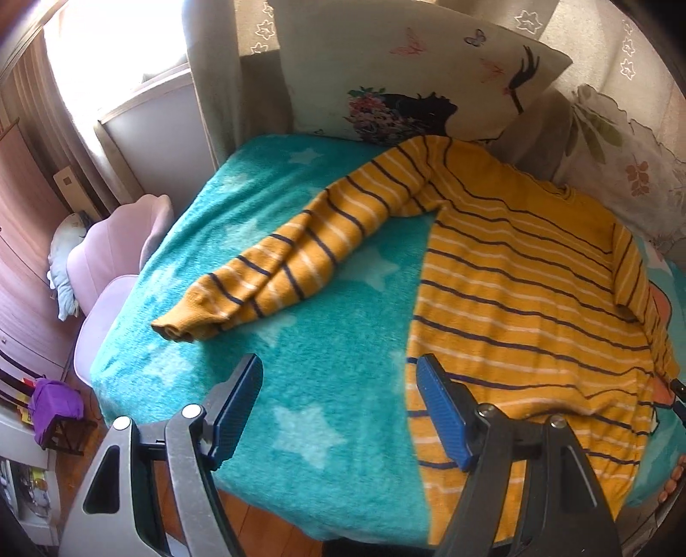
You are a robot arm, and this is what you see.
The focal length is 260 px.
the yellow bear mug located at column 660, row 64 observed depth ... Yellow bear mug not found.
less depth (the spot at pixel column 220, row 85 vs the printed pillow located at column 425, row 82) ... The printed pillow located at column 425, row 82.
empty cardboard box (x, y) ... Can't see any empty cardboard box.
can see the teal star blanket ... Yes.
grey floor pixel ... Can't see any grey floor.
